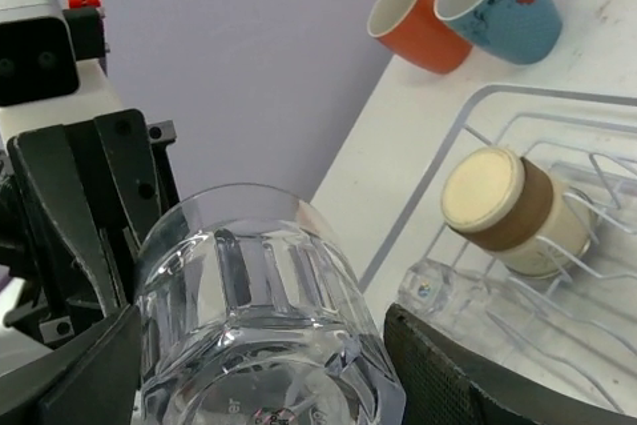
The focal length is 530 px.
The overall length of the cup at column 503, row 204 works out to 4.1 inches.
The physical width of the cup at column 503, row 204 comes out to 2.6 inches.
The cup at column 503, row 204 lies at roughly 13.2 inches from the camera.
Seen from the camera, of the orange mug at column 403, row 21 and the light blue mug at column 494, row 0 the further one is the orange mug.
